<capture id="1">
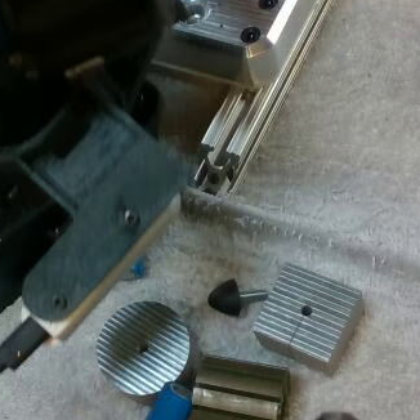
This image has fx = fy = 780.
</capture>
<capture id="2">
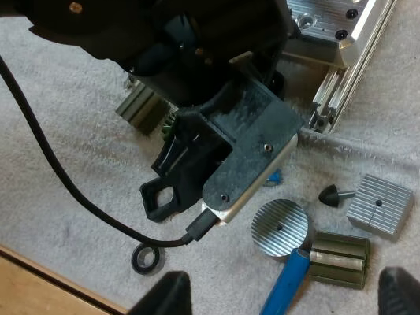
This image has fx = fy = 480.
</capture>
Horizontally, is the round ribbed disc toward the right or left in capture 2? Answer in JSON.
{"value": "right"}
